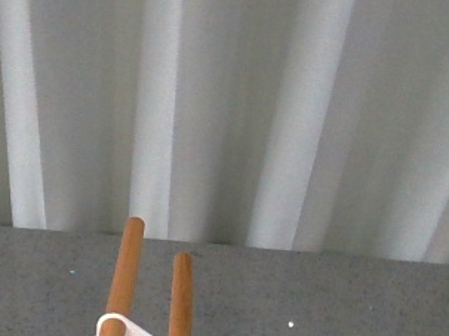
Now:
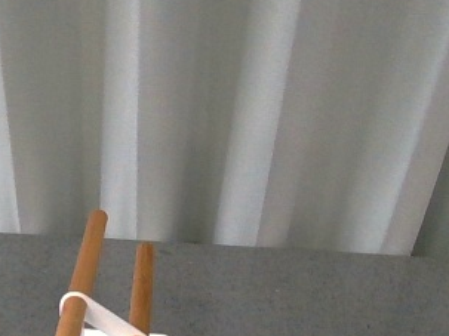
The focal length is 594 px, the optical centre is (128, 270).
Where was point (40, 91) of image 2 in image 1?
[72, 82]
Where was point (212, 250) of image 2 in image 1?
[246, 254]
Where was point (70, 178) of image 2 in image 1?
[99, 173]
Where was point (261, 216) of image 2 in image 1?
[299, 220]
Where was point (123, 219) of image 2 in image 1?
[154, 218]
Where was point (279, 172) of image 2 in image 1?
[321, 174]
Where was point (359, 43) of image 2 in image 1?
[414, 40]
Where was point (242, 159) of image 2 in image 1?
[282, 159]
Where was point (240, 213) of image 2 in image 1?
[277, 216]
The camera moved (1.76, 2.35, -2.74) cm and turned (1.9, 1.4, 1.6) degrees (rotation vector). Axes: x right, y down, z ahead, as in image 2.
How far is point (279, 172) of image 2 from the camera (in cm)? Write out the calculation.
Same point in image 1: (321, 174)
Lens distortion: small
With the camera's turn undone = (321, 174) rotated by (-1.9, -1.4, -1.6) degrees = (302, 190)
Disparity in x = 302 - 279 = 23 px
Pixels from centre = 302 - 128 = 174 px
Depth = (focal length × move right - pixels from centre × move ahead) / disparity = (594 × 1.76 - 174 × (-2.74)) / 23 = (1045.44 - (-476.76)) / 23 = 1522.2 / 23 = 66.2 cm
